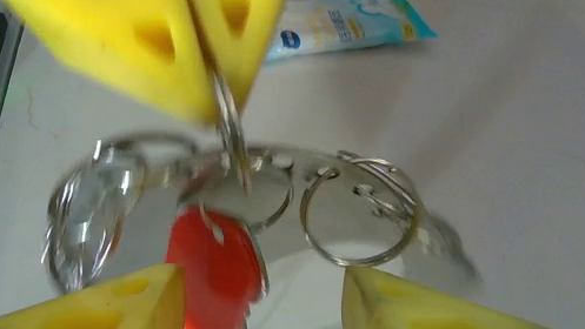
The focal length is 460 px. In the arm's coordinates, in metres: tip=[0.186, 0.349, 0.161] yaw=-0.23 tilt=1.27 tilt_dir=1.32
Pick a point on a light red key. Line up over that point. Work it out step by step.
Light red key: at (213, 287)
Spot straight below the gripper: below the image
Gap right in the image ≈ -0.011 m
Gap up in the image ≈ 0.002 m
Image right, in the arm's axes = (cos(yaw), sin(yaw)) = (cos(-0.23), sin(-0.23)) = (0.974, -0.228)
Image up, in the arm's axes = (-sin(yaw), cos(yaw)) = (0.228, 0.974)
Move = gap right · image right + gap up · image up = -0.011 · (0.974, -0.228) + 0.002 · (0.228, 0.974) = (-0.010, 0.004) m
New position = tip + move = (0.186, 0.349) + (-0.010, 0.004) = (0.176, 0.353) m
Length of the move = √((-0.010)² + 0.004²) = 0.011 m
Lined up already (within 0.02 m)? 0.011 < 0.02, so yes
